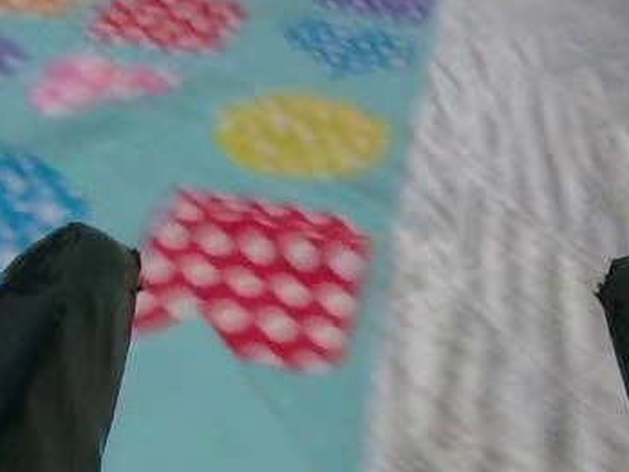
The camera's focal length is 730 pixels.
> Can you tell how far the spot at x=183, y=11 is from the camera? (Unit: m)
0.727
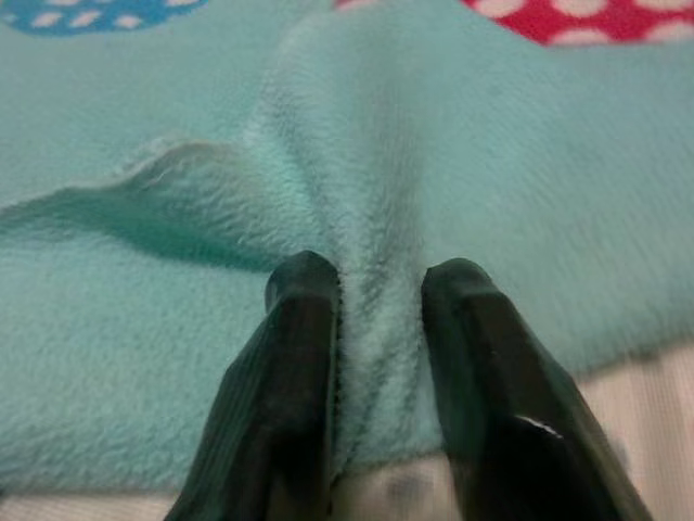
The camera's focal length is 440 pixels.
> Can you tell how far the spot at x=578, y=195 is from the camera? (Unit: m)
0.105
